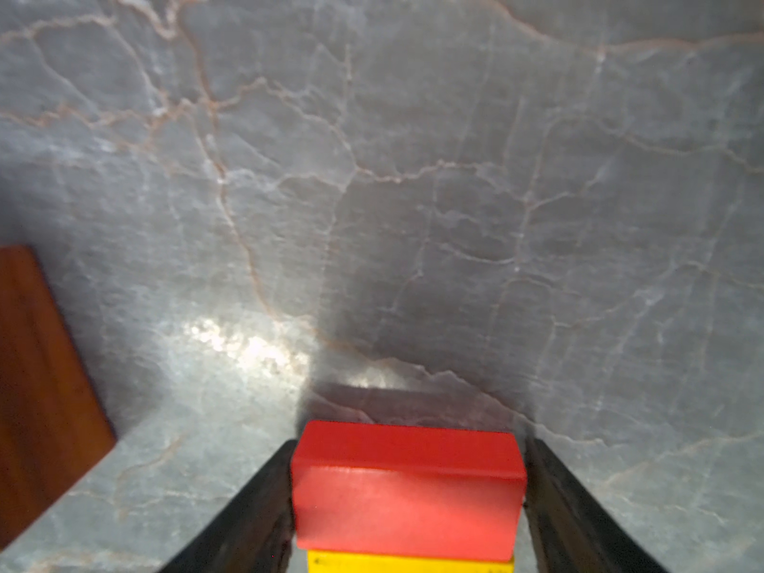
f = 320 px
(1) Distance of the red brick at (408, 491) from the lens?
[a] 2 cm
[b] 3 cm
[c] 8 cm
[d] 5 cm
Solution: c
